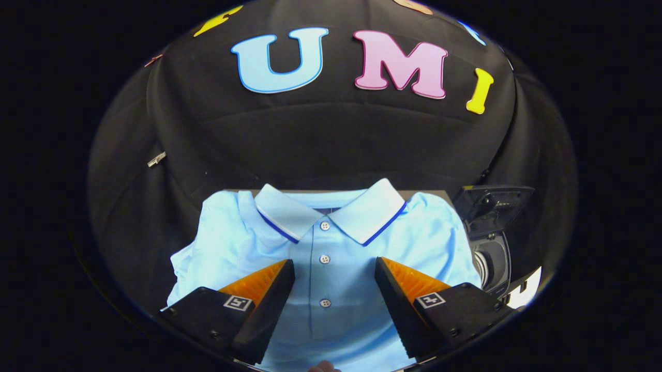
Could you check if the light blue polo shirt at column 331, row 242 is closer to the camera than 30 cm? Yes or no?
=> yes
The surface at column 339, row 257 — depth? Roughly is fine.
=> about 14 cm
Is the surface at column 281, row 124 less than 30 cm from the camera? Yes or no?
=> no
